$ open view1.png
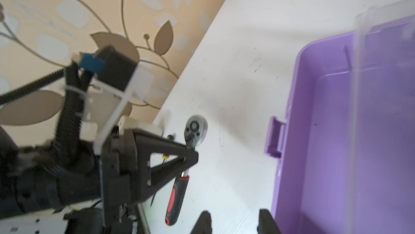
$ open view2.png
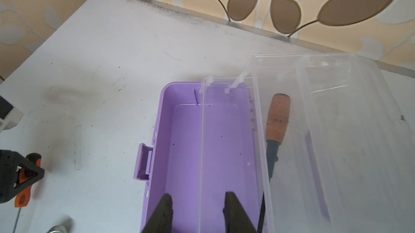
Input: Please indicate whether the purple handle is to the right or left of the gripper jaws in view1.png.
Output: Right
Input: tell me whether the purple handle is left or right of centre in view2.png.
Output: Left
